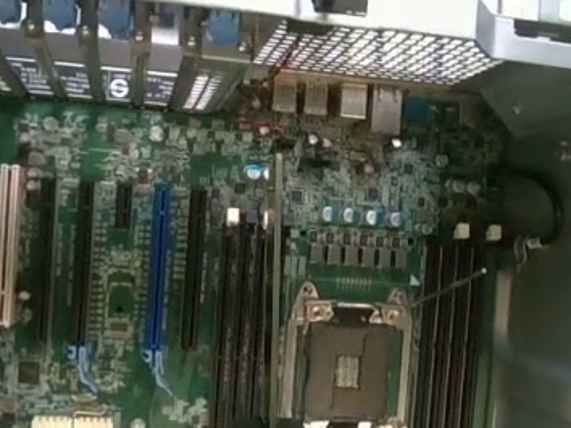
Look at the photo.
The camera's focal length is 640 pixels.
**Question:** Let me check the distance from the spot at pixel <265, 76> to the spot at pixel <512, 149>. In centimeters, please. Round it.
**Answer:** 16 centimeters

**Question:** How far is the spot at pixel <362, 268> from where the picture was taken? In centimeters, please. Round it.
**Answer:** 38 centimeters

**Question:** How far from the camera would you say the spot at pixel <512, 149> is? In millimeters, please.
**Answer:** 401 millimeters

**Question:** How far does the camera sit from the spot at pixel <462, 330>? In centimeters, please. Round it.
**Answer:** 40 centimeters

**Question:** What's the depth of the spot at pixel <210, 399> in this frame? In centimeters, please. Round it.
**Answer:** 36 centimeters

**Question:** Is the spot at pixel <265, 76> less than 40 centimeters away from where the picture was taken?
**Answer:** Yes

